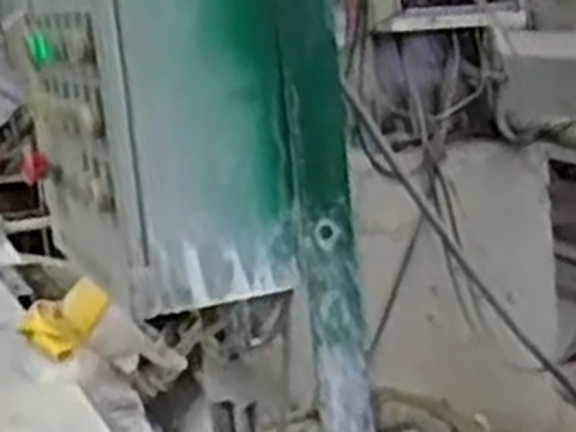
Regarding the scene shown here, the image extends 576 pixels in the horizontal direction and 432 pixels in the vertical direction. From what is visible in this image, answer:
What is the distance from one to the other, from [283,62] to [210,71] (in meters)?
0.066

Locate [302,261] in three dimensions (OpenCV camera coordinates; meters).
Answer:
(0.014, 0.041, 1.102)

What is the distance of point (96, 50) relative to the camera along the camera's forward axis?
1040mm

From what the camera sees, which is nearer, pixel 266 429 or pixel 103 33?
pixel 103 33

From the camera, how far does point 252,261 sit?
1.089 m

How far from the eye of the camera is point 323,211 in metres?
1.096

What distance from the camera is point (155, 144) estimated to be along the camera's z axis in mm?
1036

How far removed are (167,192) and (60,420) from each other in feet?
3.131

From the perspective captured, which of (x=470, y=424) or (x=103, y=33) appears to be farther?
(x=470, y=424)

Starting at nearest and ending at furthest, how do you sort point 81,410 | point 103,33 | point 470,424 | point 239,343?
point 103,33
point 239,343
point 81,410
point 470,424

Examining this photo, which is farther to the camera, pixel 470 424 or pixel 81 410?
pixel 470 424

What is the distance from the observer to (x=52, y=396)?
198.9 centimetres

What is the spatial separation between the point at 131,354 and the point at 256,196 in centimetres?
107.9

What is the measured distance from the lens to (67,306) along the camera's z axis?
2.142m

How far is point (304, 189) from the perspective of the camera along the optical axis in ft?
3.582

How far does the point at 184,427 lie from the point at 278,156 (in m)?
1.217

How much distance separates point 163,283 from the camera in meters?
1.065

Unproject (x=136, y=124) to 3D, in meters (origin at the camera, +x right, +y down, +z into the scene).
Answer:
(-0.125, -0.077, 1.031)

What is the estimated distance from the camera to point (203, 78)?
1.047 metres

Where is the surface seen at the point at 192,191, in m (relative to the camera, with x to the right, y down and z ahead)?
(-0.080, -0.022, 1.054)

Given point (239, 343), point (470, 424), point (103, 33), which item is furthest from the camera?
point (470, 424)

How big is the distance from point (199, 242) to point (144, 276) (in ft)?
0.178

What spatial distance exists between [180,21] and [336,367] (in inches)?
13.55
